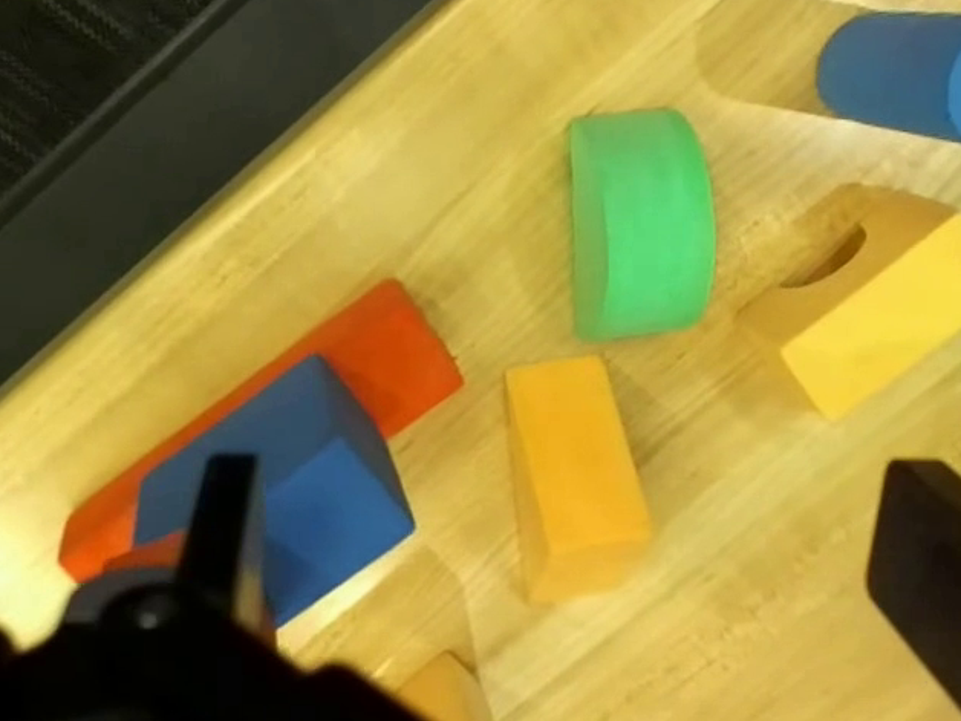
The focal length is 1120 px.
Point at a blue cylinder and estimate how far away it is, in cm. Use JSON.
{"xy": [946, 77], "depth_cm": 32.1}
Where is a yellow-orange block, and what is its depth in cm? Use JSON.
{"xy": [580, 475], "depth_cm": 39.7}
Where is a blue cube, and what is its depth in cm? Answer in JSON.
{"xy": [288, 489], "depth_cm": 30.1}
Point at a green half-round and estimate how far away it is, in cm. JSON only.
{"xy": [645, 224], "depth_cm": 36.4}
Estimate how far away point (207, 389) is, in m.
0.408
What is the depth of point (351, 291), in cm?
40.1
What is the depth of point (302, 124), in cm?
40.2
